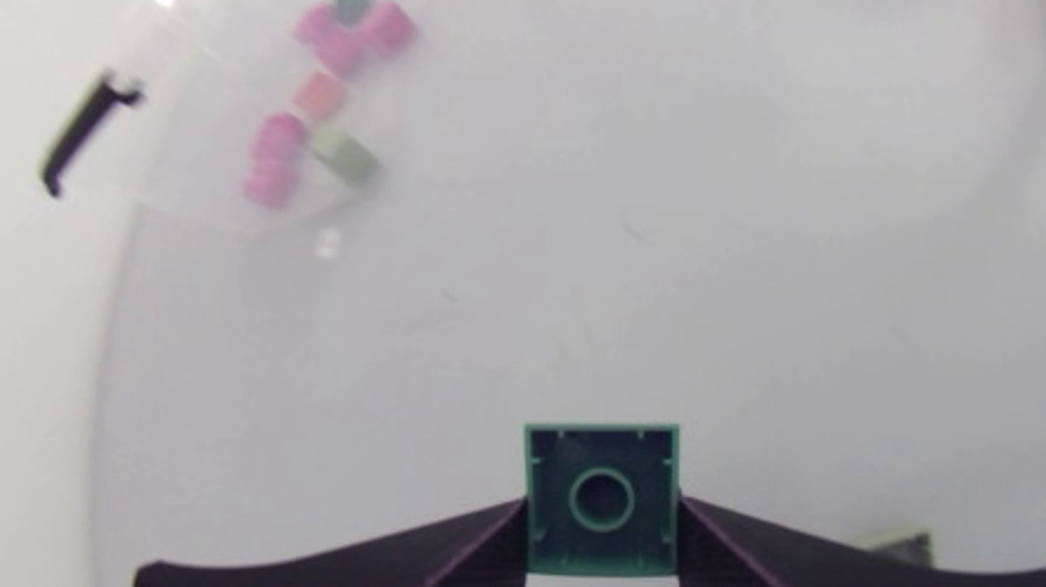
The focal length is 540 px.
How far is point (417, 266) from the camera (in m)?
0.266
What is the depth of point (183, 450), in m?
0.307
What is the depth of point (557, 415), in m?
0.225
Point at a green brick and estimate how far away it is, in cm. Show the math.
Pixel: (604, 498)
Opposite edges: (526, 501), (678, 501)
Span in pixels = 678 - 526 = 152 px
Physical span: about 3.1 cm
Depth = focal length * physical span / span in pixels = 540 * 3.1 / 152 = 11.0 cm
